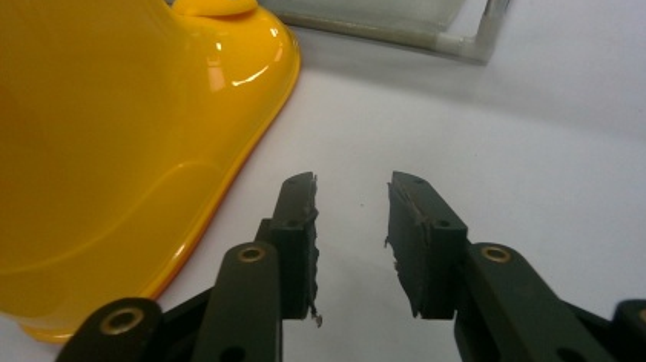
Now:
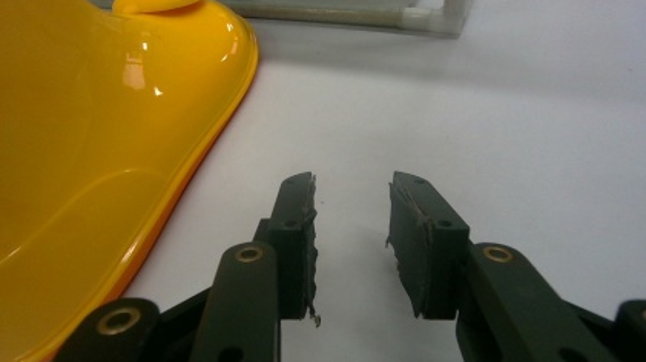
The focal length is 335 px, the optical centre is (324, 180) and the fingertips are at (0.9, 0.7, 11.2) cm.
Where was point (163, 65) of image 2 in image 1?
[217, 65]
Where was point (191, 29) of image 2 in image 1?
[242, 34]
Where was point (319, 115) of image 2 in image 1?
[356, 125]
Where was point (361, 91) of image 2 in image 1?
[395, 105]
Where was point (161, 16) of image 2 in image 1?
[218, 19]
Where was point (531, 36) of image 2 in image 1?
[553, 69]
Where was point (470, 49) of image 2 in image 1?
[496, 76]
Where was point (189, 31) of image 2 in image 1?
[241, 35]
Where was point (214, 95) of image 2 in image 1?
[259, 97]
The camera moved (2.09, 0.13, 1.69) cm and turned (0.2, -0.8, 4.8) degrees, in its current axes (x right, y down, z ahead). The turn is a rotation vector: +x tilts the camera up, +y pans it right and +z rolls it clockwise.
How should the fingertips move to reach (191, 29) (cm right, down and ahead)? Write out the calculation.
Same point in image 1: (242, 34)
Lens distortion: small
Corrected for the turn = (242, 34) rotated by (-0.2, 0.8, -4.8) degrees = (235, 43)
Disparity in x = 235 - 191 = 44 px
Pixels from centre = 235 - 324 = -89 px
Depth = (focal length * move right - pixels from centre * move ahead) / disparity = (335 * 2.09 - (-89) * 1.69) / 44 = (700.15 - (-150.41)) / 44 = 850.56 / 44 = 19.3 cm
Right of the camera: about -7.8 cm
Down from the camera: about -8.8 cm
Offset = (right, down, depth) - fingertips = (-7.8, -8.8, 19.3) - (0.9, 0.7, 11.2) = (-8.7, -9.5, 8.1) cm
Would closing now pinch that exact spot? no
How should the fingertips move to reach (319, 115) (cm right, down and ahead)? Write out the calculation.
Same point in image 1: (356, 125)
Lens distortion: small
Corrected for the turn = (356, 125) rotated by (-0.2, 0.8, -4.8) degrees = (356, 123)
Disparity in x = 356 - 319 = 37 px
Pixels from centre = 356 - 324 = 32 px
Depth = (focal length * move right - pixels from centre * move ahead) / disparity = (335 * 2.09 - 32 * 1.69) / 37 = (700.15 - 54.08) / 37 = 646.07 / 37 = 17.5 cm
Right of the camera = (x - centre x) * depth / focal length = (319 - 324) * 17.5 / 335 = -0.3 cm
Down from the camera = (y - centre y) * depth / focal length = (115 - 180) * 17.5 / 335 = -3.4 cm
Offset = (right, down, depth) - fingertips = (-0.3, -3.4, 17.5) - (0.9, 0.7, 11.2) = (-1.2, -4.1, 6.3) cm
Would closing now pinch that exact spot? no
